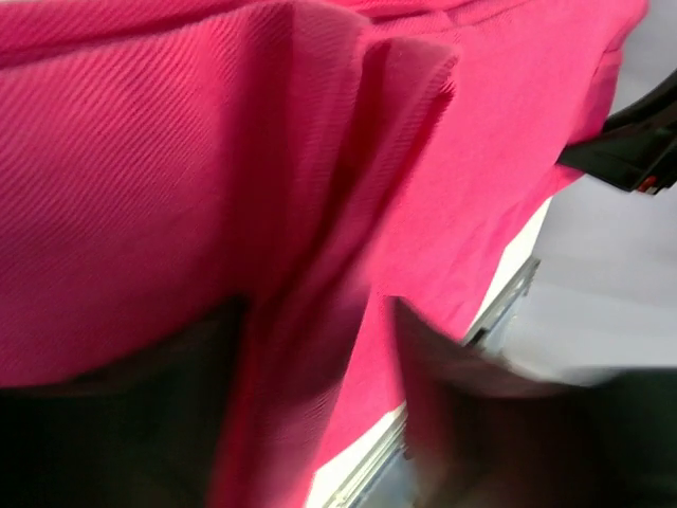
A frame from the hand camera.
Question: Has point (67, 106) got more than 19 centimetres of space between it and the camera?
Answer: no

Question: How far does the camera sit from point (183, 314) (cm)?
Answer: 12.8 centimetres, roughly.

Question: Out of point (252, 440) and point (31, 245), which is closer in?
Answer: That's point (31, 245).

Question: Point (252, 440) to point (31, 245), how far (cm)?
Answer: About 10.1 centimetres, straight-line.

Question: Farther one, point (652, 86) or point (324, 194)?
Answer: The more distant is point (652, 86).

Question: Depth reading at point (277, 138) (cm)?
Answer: Its depth is about 12.0 centimetres.

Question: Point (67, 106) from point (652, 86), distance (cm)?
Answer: Just about 62.3 centimetres.

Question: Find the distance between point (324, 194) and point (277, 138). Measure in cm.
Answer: Around 2.1 centimetres, point to point.

